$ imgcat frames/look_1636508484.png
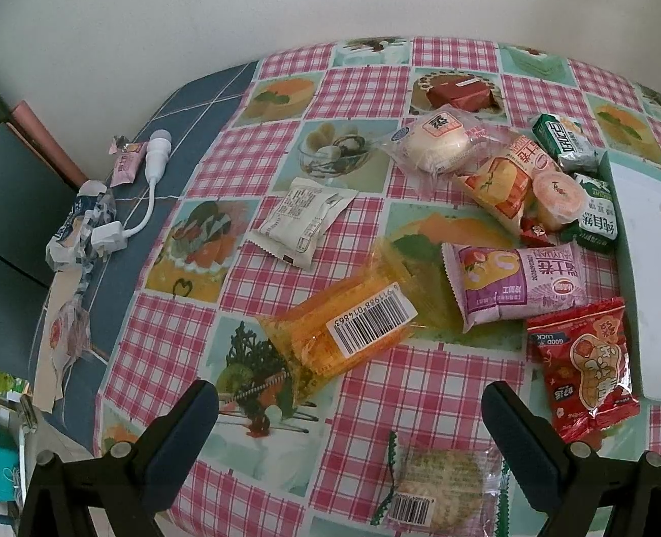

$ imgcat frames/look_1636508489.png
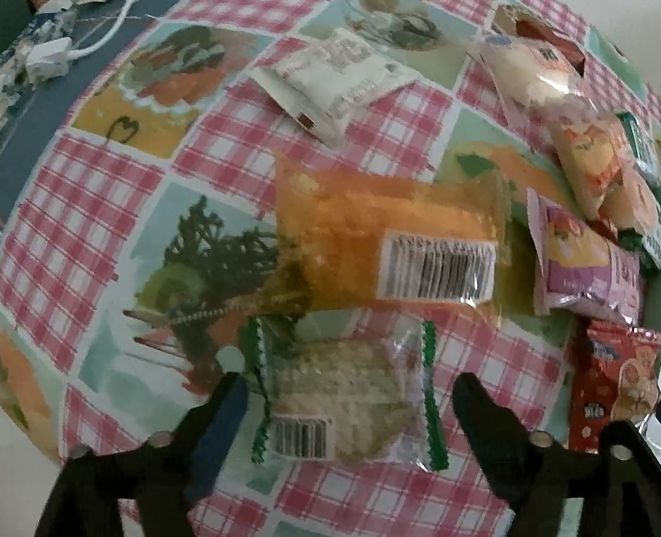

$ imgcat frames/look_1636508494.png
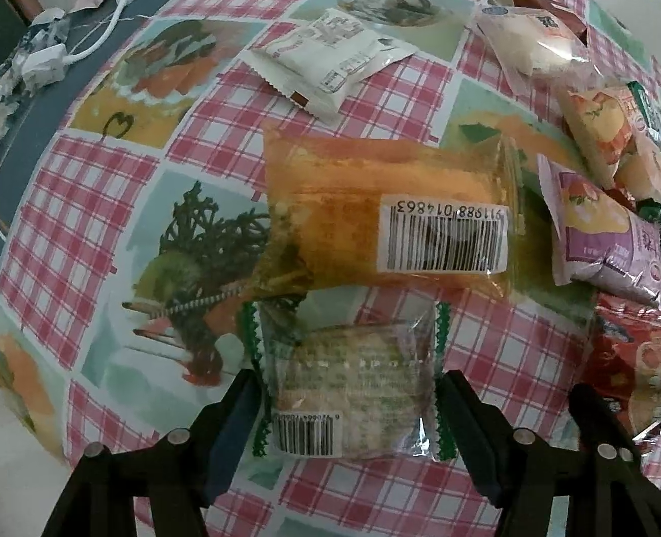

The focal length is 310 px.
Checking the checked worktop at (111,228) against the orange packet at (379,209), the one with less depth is the orange packet.
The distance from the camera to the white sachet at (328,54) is 131 mm.
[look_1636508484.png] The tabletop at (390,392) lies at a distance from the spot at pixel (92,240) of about 413 mm.
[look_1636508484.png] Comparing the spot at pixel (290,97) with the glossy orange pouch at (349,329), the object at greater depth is the spot at pixel (290,97).
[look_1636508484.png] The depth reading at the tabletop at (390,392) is 198 mm.
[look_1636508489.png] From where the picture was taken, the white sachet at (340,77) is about 158 mm away.
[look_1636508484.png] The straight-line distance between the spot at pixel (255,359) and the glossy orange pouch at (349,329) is 96 mm.
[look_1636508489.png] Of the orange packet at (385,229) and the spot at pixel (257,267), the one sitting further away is the spot at pixel (257,267).
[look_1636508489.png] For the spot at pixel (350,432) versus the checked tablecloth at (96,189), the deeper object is the checked tablecloth at (96,189).
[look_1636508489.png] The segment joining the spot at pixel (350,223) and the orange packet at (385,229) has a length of 13 mm.
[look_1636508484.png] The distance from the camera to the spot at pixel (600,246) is 194 mm.
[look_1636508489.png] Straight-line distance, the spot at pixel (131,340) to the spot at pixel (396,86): 211 mm.
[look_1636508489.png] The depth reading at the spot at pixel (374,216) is 113 mm.
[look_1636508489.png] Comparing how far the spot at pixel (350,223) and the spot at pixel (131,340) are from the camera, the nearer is the spot at pixel (350,223).
